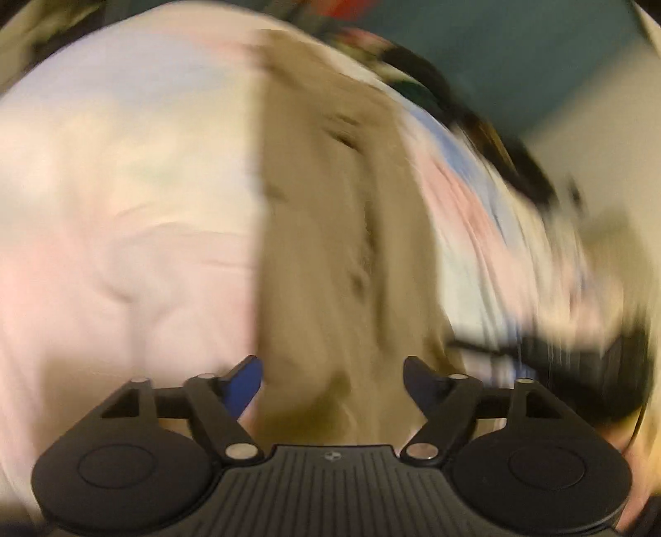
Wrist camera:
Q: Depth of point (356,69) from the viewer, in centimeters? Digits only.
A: 64.7
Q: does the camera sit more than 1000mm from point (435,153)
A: Nope
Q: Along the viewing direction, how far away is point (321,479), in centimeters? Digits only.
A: 5.2
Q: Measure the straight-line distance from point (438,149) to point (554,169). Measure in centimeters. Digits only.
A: 171.2
